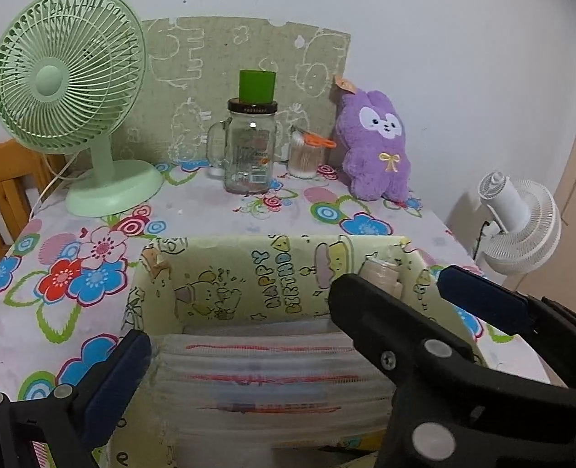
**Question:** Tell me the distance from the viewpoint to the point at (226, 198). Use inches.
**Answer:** It's 16 inches away.

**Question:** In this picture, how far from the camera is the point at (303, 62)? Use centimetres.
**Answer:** Approximately 45 centimetres.

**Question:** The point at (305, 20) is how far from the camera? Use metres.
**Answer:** Roughly 0.40 metres from the viewpoint.

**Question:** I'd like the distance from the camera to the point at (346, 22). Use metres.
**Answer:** Approximately 0.41 metres.

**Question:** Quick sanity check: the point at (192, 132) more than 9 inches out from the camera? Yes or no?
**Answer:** yes

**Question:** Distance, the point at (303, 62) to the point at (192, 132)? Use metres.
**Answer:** They're about 0.25 metres apart.

